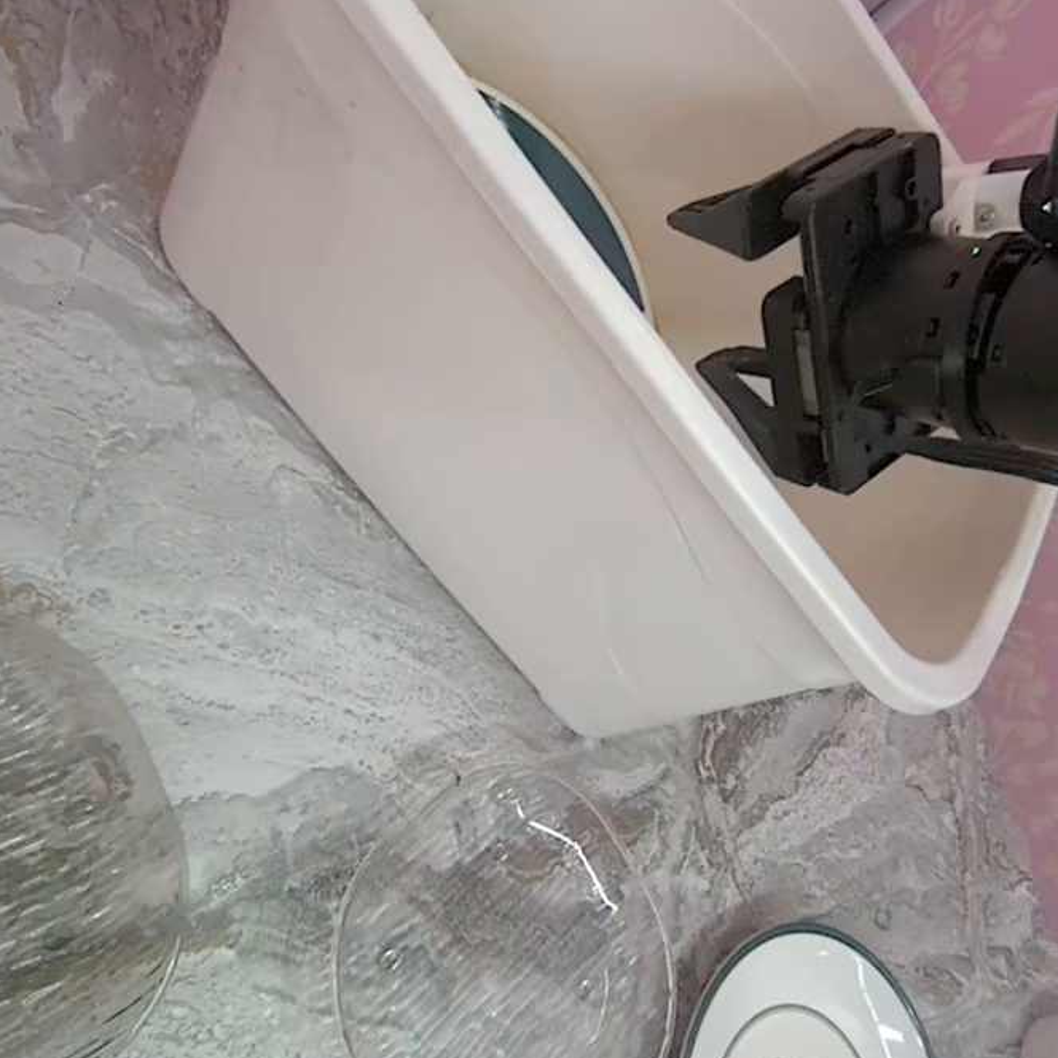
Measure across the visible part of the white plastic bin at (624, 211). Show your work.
Real span ≈ 27.2 cm
Opposite edges: (305, 419), (883, 43)
Apparent span = sqrt((883 - 305)^2 + (419 - 43)^2) = 690 px
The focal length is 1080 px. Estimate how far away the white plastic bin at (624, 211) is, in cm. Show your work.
Distance from the camera = focal length * real span / apparent span = 1080 * 27.2 / 690 = 42.6 cm
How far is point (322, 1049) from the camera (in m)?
0.378
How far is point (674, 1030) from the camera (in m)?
0.473
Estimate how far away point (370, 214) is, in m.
0.334
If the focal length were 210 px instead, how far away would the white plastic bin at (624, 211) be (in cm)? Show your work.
Distance from the camera = focal length * real span / apparent span = 210 * 27.2 / 690 = 8.3 cm
